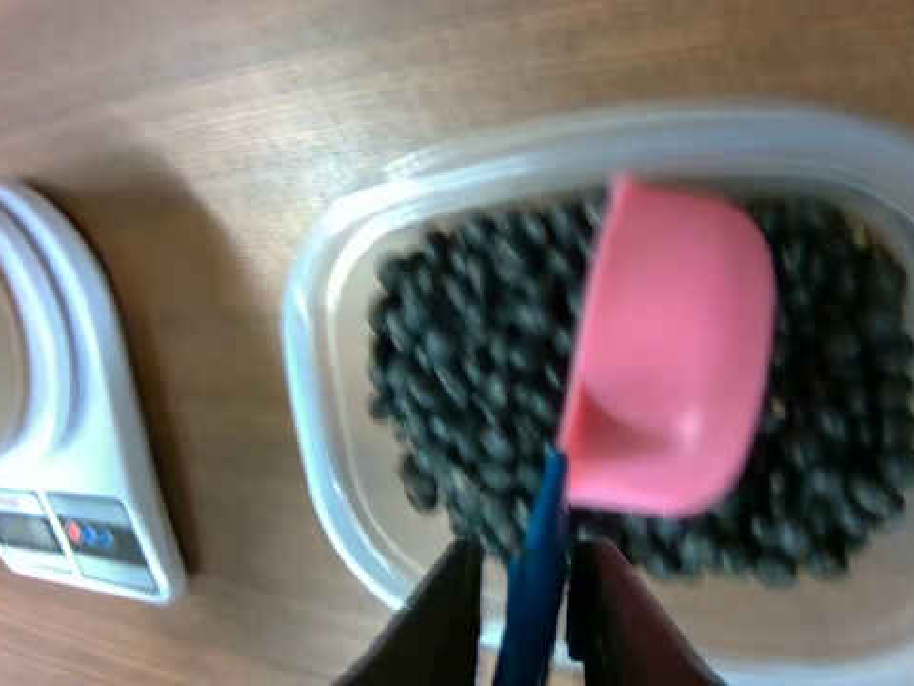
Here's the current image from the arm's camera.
Q1. What is the up/down distance the TCP must travel in the tool frame to align with the pink scoop @ <669, 368>? Tell me briefly.
A1. It's 1.7cm up.

Q2. Determine how far the end effector tips are from the white scale @ <65, 494>. Tell me briefly.
A2. About 32.8cm.

Q3. Lateral shift needed to align the end effector with the pink scoop @ <669, 368>? Tell me briefly.
A3. 2.6cm right, more or less.

Q4. Tell me how far into the scene the pink scoop @ <669, 368> sits, measured from the camera. Tell me briefly.
A4. Estimated at 11.8cm.

